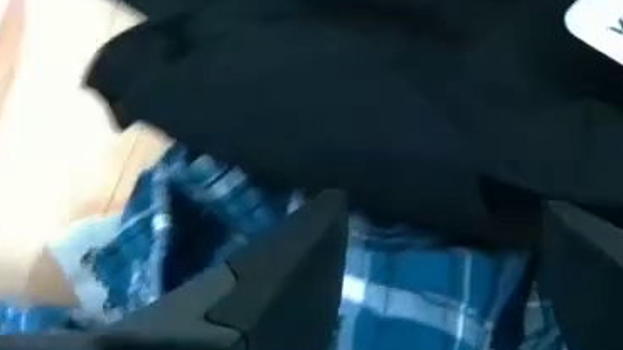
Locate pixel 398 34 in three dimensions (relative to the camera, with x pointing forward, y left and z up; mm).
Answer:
(166, -27, 44)

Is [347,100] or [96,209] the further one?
[96,209]

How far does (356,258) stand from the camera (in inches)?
5.88

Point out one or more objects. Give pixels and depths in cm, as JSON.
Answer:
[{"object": "black garment", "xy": [357, 56], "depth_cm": 16.0}]

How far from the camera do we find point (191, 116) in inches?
6.53

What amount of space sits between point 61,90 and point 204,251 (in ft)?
0.331

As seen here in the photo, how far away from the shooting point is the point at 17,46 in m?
0.224

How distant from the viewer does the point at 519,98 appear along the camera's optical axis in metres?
0.152

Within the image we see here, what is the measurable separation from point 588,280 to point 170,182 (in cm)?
12.5

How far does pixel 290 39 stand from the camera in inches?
6.51

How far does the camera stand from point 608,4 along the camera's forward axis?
0.148m

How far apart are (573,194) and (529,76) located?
0.132 feet

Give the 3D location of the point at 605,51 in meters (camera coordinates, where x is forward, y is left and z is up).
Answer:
(0.143, -0.084, 0.035)

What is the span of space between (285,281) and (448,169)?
0.082 metres

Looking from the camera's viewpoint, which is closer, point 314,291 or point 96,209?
point 314,291

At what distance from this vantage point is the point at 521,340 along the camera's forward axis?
0.147 meters

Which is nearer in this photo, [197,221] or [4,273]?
[197,221]

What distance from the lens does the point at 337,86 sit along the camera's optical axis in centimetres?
15.7
